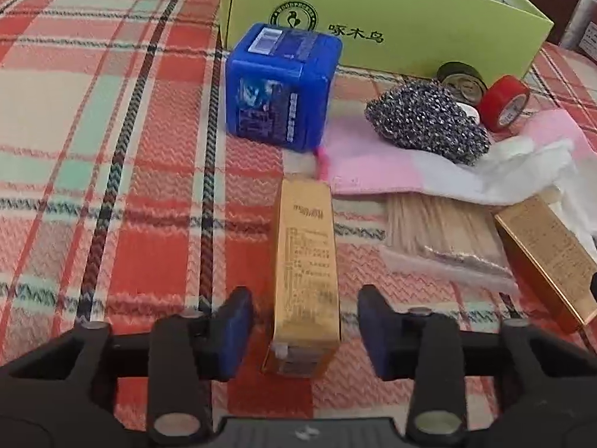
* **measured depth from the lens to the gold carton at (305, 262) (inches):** 6.1
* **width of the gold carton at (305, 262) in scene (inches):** 0.9
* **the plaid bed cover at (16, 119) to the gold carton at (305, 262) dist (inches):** 7.7
